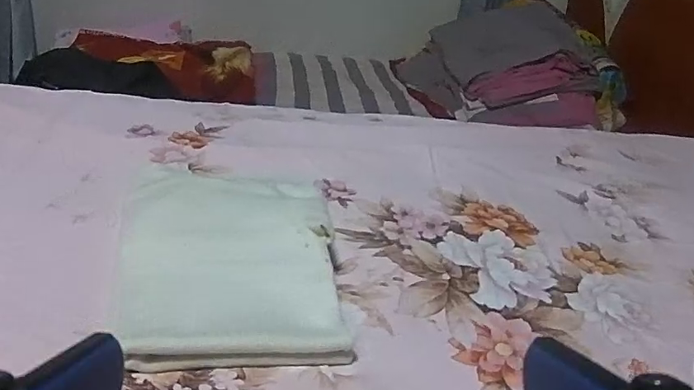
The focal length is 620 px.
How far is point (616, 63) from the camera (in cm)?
185.5
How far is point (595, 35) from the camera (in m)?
2.120
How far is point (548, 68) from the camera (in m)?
1.799
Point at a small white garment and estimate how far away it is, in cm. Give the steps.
Pixel: (224, 273)
Edge pixels: (118, 272), (331, 263)
Apparent size = √((331 - 118)² + (272 - 263)²) = 213 px
Real size ≈ 18.7 cm
Depth = focal length · real size / apparent size = 620 · 18.7 / 213 = 54.4 cm
